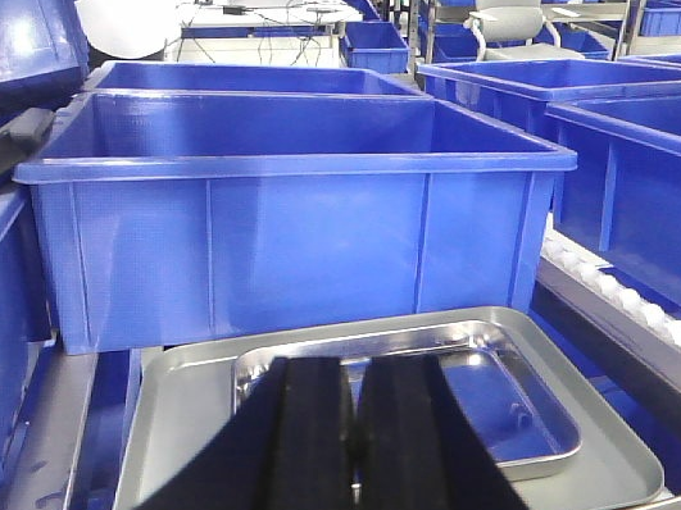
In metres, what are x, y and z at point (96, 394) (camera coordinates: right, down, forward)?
(-0.199, 0.113, 0.532)

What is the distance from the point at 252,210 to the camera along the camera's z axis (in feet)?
1.745

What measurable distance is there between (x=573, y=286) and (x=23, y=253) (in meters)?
0.511

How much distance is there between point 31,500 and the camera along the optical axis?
0.400 m

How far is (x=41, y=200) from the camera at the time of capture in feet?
1.594

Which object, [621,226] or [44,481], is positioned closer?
[44,481]

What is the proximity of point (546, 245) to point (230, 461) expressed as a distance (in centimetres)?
76.1

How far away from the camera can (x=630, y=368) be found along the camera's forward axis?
53.4cm

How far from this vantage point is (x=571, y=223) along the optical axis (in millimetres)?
802

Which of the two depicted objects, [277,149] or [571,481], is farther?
[277,149]

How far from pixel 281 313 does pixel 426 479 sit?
0.500 meters

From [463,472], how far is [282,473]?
24 mm

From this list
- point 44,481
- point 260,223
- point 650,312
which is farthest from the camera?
point 650,312

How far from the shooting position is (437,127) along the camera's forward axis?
2.768 ft

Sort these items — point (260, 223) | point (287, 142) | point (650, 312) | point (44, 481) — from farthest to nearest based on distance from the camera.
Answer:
1. point (287, 142)
2. point (650, 312)
3. point (260, 223)
4. point (44, 481)

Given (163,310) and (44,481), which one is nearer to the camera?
(44,481)

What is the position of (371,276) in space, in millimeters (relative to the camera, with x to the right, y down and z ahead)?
(28, 19, 588)

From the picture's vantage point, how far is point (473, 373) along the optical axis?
55.4 centimetres

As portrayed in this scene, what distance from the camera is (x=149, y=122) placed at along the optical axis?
0.783 m

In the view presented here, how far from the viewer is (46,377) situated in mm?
516

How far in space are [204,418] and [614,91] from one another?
2.318 ft

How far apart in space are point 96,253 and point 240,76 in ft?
1.971

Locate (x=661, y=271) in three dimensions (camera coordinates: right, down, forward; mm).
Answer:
(330, 16, 661)
